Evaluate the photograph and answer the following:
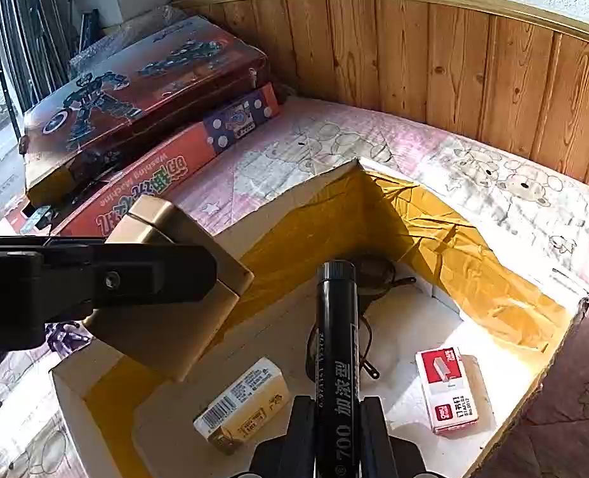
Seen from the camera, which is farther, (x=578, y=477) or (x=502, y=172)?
(x=502, y=172)

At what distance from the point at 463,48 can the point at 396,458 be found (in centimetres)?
56.8

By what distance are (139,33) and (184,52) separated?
19.2cm

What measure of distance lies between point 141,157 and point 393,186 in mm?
397

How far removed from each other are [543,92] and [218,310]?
0.52 m

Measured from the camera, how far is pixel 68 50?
0.85m

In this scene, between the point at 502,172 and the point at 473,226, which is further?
the point at 502,172

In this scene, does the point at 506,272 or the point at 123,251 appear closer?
the point at 123,251

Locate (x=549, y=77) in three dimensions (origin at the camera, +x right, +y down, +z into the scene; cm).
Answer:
(33.1, -23.9, 41.5)

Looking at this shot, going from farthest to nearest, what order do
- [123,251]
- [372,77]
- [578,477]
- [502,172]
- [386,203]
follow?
[372,77], [502,172], [386,203], [578,477], [123,251]

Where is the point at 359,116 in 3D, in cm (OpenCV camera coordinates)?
(10.7, -21.5, 64.7)

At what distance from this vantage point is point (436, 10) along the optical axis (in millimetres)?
472

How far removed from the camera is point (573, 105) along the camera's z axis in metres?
0.41

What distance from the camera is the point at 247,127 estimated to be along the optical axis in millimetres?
654

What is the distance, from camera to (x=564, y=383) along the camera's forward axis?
0.866 feet

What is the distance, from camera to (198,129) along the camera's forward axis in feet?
1.93

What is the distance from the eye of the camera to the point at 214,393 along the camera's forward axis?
12.48 inches

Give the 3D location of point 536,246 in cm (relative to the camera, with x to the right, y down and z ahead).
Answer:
(27.1, -0.1, 38.1)

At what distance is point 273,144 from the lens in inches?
24.28

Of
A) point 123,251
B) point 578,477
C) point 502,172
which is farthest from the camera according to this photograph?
point 502,172

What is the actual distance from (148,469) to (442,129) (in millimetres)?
613

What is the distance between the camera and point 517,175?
47.8 cm

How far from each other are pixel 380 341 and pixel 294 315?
3.32 inches
